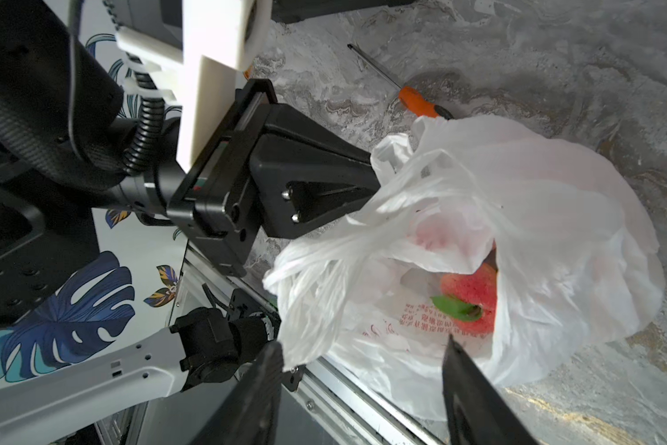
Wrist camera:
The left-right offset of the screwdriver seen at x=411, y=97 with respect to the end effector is 0.059 meters right.
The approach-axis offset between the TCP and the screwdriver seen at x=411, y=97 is 0.342 meters.
